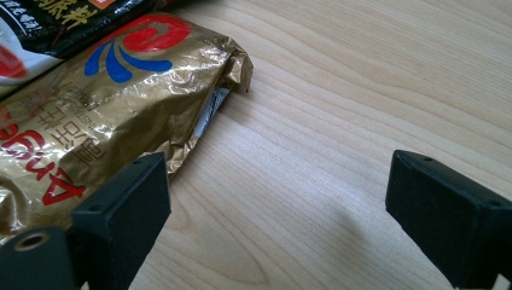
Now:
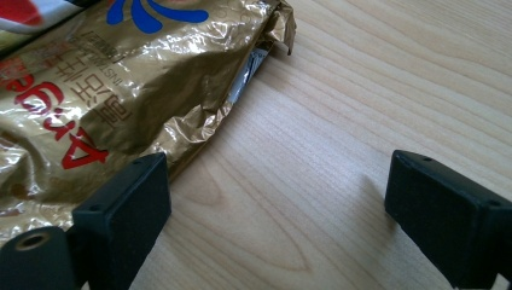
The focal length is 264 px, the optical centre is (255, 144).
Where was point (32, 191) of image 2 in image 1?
[14, 227]
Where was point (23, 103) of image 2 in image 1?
[8, 150]
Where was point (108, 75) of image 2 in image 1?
[84, 121]
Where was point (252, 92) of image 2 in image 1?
[217, 125]
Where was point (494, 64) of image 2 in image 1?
[426, 91]
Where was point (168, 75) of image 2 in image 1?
[137, 118]
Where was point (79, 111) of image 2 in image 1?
[58, 154]
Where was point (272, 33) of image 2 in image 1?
[230, 75]
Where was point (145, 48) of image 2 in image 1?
[117, 96]
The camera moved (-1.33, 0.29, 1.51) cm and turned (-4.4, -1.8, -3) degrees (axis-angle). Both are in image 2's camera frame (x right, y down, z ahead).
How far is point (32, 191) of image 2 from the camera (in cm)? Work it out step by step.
Match in image 1: (14, 227)
Lens distortion: small
Corrected for the turn = (14, 227) rotated by (4.4, 1.8, 3) degrees = (30, 191)
Disparity in x = 30 - 32 = -2 px, too small to triangulate
Estimated depth ≈ 8.3 cm
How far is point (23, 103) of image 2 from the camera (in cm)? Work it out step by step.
Match in image 1: (8, 150)
Lens distortion: small
Corrected for the turn = (8, 150) rotated by (4.4, 1.8, 3) degrees = (23, 117)
Disparity in y = 117 - 103 = 14 px
Pixels from centre = 117 - 144 = -27 px
Depth = (focal length · move down - pixels from centre · move ahead) / disparity = (264 · 0.29 - (-27) · 1.51) / 14 = (76.56 - (-40.77)) / 14 = 117.33 / 14 = 8.4 cm
